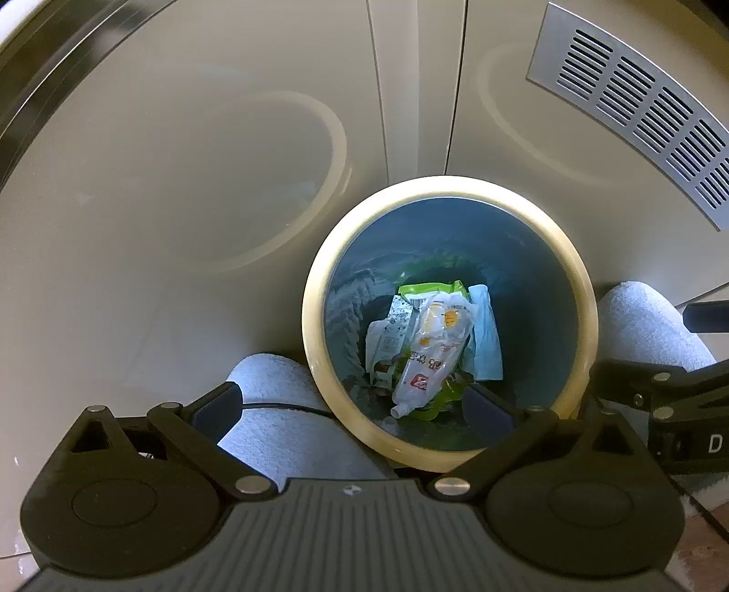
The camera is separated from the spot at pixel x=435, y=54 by 27 centimeters.
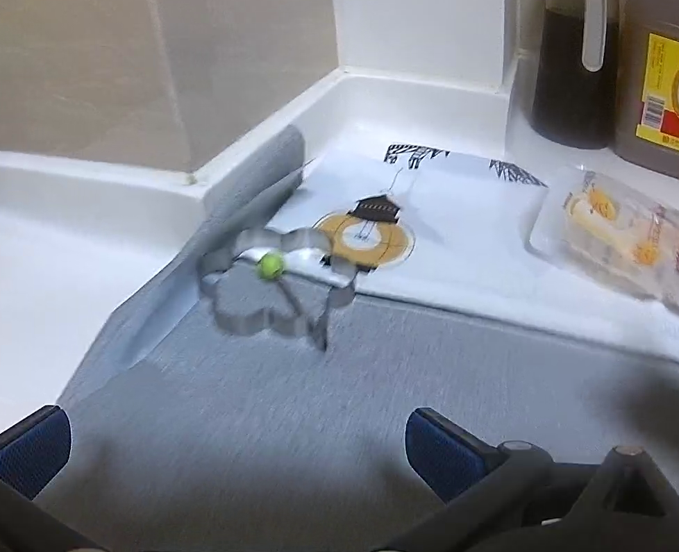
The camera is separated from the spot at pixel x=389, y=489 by 18 centimeters.
